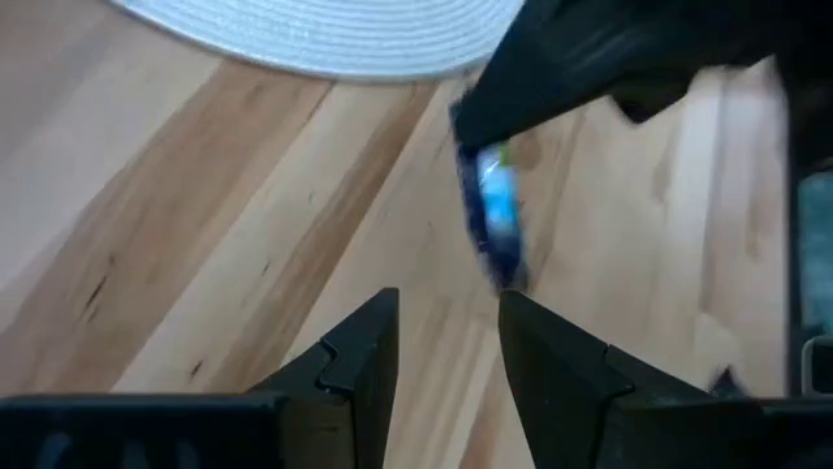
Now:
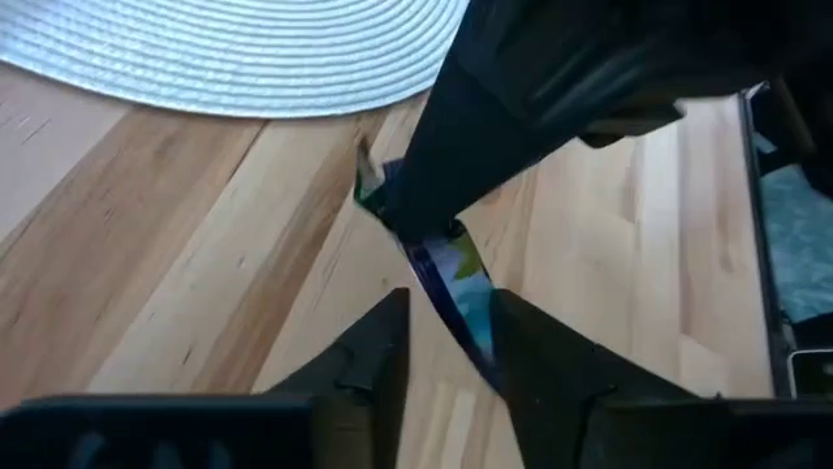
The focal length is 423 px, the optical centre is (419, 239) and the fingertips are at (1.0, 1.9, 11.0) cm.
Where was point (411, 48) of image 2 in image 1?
[465, 21]
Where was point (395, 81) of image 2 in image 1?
[450, 49]
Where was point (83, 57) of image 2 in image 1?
[192, 10]
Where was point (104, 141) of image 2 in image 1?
[203, 88]
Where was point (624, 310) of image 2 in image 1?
[645, 285]
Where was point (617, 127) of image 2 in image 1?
[639, 94]
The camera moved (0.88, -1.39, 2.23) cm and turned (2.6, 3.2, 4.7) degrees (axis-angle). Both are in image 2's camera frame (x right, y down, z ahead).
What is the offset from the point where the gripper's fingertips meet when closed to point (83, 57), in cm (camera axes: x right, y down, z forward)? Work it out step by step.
Match in image 1: (192, 10)
Lens distortion: small
With the camera's turn undone = (192, 10) rotated by (-2.6, -3.2, -4.7) degrees = (149, 47)
Parallax in x = 149 - 83 = 66 px
Pixels from centre = 149 - 419 = -270 px
Depth = (focal length × move right - pixels from centre × move ahead) / parallax = (423 × 0.88 - (-270) × 2.23) / 66 = (372.24 - (-602.1)) / 66 = 974.34 / 66 = 14.8 cm
Right of the camera = (x - centre x) × depth / focal length = (83 - 419) × 14.8 / 423 = -11.8 cm
Down from the camera = (y - centre y) × depth / focal length = (57 - 239) × 14.8 / 423 = -6.4 cm
From the fingertips = (right, down, depth) - fingertips = (-11.8, -6.4, 14.8) - (1.0, 1.9, 11.0) = (-12.8, -8.3, 3.8) cm
Would closing now pinch that exact spot? no
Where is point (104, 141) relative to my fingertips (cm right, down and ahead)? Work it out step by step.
Match in image 1: (203, 88)
Lens distortion: small
With the camera's turn undone = (203, 88) rotated by (-2.6, -3.2, -4.7) degrees = (164, 124)
Parallax in x = 164 - 104 = 60 px
Pixels from centre = 164 - 419 = -255 px
Depth = (focal length × move right - pixels from centre × move ahead) / parallax = (423 × 0.88 - (-255) × 2.23) / 60 = (372.24 - (-568.65)) / 60 = 940.89 / 60 = 15.7 cm
Right of the camera = (x - centre x) × depth / focal length = (104 - 419) × 15.7 / 423 = -11.7 cm
Down from the camera = (y - centre y) × depth / focal length = (141 - 239) × 15.7 / 423 = -3.6 cm
From the fingertips = (right, down, depth) - fingertips = (-11.7, -3.6, 15.7) - (1.0, 1.9, 11.0) = (-12.7, -5.5, 4.7) cm
Would closing now pinch that exact spot? no
